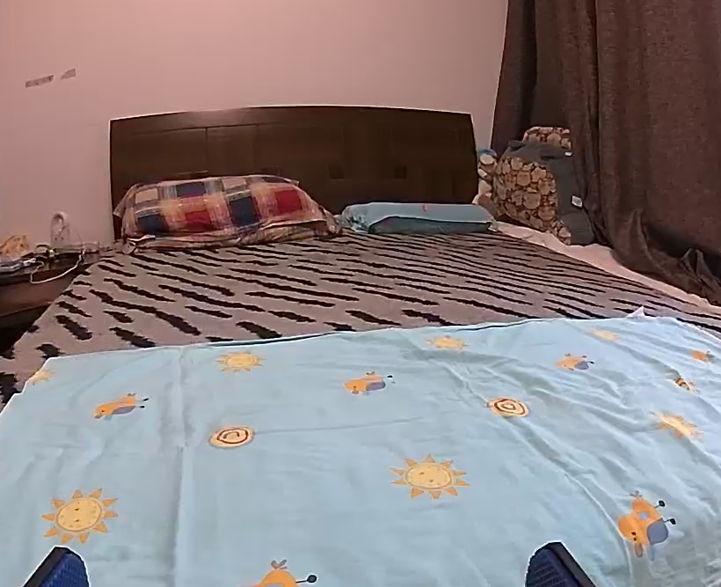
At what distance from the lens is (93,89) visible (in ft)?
6.183

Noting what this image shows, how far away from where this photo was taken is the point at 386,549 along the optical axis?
0.338m

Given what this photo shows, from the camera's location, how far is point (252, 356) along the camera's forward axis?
2.340 ft

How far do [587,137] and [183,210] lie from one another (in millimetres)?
1394

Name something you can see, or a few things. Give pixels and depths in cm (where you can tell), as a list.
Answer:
- striped blanket (310, 290)
- blue sheet (354, 502): 39.4 cm

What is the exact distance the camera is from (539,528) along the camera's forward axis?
355mm

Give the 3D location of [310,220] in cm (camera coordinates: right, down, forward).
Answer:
(-15.8, -24.0, 175.7)

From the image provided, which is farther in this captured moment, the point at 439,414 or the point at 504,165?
the point at 504,165

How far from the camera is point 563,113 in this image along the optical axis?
79.18 inches

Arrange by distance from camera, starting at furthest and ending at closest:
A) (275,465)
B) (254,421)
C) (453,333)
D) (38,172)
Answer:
(38,172) → (453,333) → (254,421) → (275,465)

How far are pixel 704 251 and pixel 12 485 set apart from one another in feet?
5.350

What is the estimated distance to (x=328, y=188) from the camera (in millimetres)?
2133

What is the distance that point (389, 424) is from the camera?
1.726 feet

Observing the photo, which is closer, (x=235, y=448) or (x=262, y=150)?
(x=235, y=448)

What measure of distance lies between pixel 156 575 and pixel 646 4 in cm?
185.1

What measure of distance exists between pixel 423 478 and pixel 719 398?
1.458 ft

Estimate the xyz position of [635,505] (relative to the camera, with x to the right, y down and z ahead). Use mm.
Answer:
(227, 159, 374)

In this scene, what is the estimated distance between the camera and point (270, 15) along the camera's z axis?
200.9 cm
